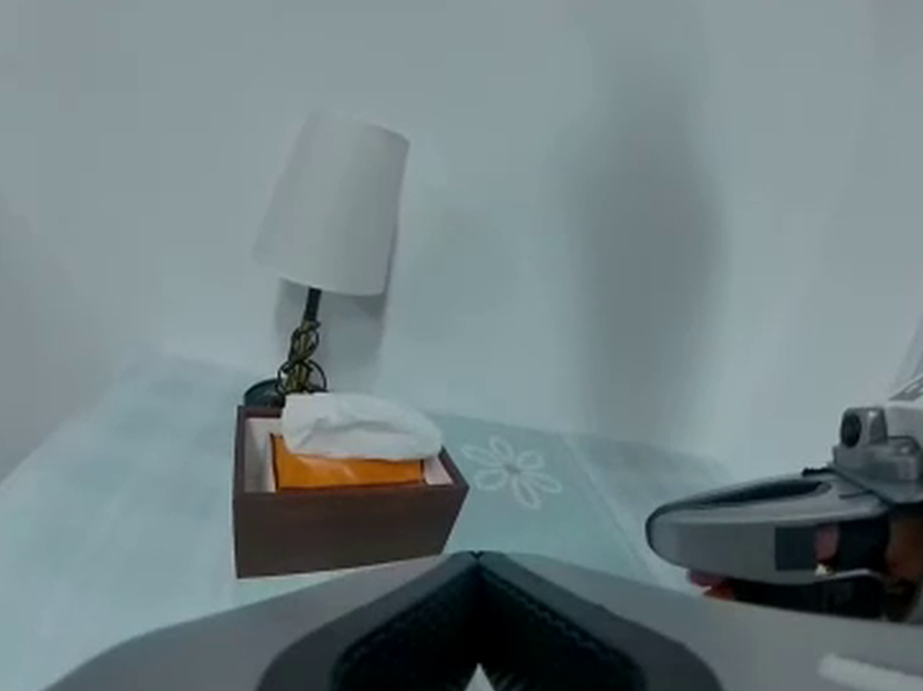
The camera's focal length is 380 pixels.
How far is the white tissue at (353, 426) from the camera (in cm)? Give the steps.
True span ≈ 13.6 cm
Opposite edges: (281, 423), (436, 430)
Span in pixels = √((436 - 281)² + (430 - 423)²) = 155 px
Distance = focal length × true span / span in pixels = 380 × 13.6 / 155 = 33.3 cm
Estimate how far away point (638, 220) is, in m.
0.593
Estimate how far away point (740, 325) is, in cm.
73.7
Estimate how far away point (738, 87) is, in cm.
52.3
